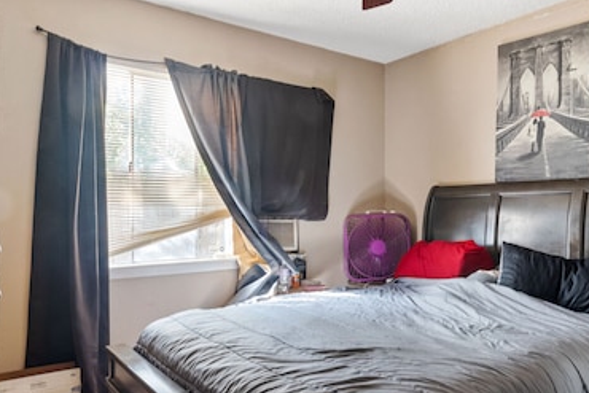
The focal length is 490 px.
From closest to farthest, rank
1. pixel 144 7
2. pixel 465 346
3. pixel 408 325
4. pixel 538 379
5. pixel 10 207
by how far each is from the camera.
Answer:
pixel 538 379 → pixel 465 346 → pixel 408 325 → pixel 10 207 → pixel 144 7

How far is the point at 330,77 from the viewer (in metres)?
3.94

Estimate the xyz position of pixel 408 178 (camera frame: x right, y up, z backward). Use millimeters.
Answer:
(943, 137, -3985)

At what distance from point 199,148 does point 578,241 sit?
2.36 metres

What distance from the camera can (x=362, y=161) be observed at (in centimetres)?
408

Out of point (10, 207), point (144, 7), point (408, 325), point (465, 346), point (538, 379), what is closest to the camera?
point (538, 379)

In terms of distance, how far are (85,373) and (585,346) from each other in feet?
8.12

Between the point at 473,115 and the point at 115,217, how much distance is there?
2.51 m

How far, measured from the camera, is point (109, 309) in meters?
2.88

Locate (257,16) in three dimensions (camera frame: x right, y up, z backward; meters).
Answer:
(-0.23, 1.16, -3.31)

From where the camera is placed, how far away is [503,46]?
3.28 meters

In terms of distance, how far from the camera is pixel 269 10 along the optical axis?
3.21 m

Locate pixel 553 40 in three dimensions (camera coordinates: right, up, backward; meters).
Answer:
(1.60, 0.96, -3.01)

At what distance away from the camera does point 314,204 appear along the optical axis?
3722 mm

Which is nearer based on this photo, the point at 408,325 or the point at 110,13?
the point at 408,325

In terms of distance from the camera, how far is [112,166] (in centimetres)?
304

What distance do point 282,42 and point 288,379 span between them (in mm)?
2806

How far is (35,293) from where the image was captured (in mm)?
2684

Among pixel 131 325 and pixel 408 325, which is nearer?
pixel 408 325

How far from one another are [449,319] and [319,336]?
2.22 ft

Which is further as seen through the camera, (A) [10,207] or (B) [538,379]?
(A) [10,207]

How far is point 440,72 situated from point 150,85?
82.7 inches

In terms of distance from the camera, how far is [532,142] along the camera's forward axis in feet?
10.1
